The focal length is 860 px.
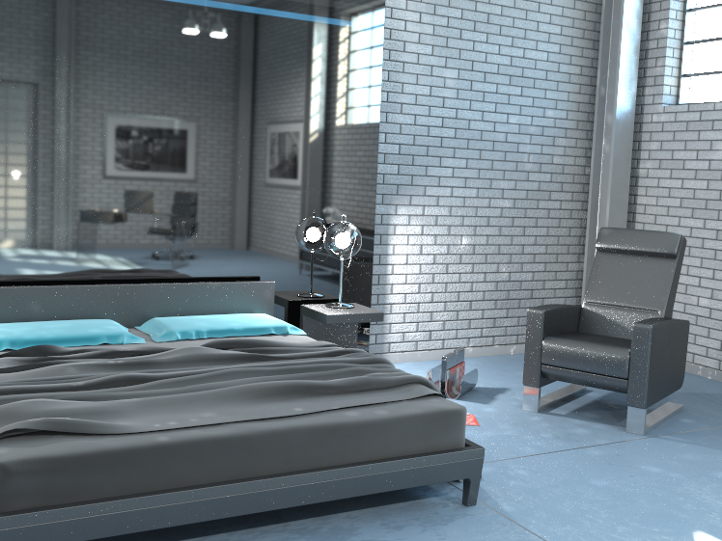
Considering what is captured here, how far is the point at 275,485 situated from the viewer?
3.11m

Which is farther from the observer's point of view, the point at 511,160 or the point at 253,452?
the point at 511,160

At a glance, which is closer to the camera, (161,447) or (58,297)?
(161,447)

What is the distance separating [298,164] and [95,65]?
4.52 ft

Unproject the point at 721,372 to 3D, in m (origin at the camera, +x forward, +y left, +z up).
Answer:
(6.09, -2.59, -0.74)

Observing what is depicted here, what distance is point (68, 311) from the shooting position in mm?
4862

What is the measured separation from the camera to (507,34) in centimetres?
639

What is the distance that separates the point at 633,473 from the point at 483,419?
39.9 inches

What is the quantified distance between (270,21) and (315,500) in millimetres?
3255

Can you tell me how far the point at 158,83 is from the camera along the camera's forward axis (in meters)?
5.08

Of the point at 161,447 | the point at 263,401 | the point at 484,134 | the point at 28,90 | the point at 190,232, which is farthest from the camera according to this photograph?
the point at 484,134

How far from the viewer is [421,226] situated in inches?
246

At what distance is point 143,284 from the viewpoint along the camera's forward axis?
504 centimetres

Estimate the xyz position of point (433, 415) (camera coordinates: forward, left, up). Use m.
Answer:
(3.48, -0.30, -0.59)

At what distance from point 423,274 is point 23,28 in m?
3.10

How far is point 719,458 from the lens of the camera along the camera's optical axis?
4361 mm

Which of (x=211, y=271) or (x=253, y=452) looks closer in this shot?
(x=253, y=452)

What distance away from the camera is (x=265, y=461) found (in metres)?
3.14

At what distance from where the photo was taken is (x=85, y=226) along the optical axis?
4988mm

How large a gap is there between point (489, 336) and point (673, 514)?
3122 mm

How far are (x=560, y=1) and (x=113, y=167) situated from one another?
369 centimetres

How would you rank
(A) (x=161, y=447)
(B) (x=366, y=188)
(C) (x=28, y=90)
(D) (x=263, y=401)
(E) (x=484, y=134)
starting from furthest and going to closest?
(E) (x=484, y=134)
(B) (x=366, y=188)
(C) (x=28, y=90)
(D) (x=263, y=401)
(A) (x=161, y=447)

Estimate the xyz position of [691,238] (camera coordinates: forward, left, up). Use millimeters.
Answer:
(6320, -2469, 238)
